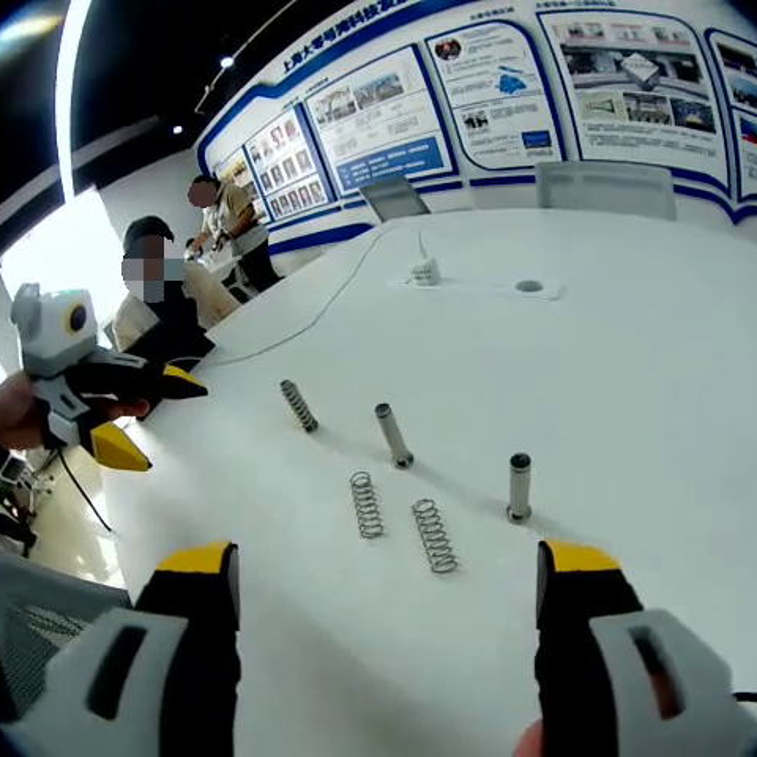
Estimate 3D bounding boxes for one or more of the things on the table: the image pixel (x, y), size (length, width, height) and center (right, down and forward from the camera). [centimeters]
1. metal cylindrical pin: [519, 508], [1.4, 1.0, 5.8], [8.1, 6.6, 17.1] cm
2. metal cylindrical pin: [401, 456], [1.3, 0.8, 5.7], [1.3, 4.5, 23.8] cm

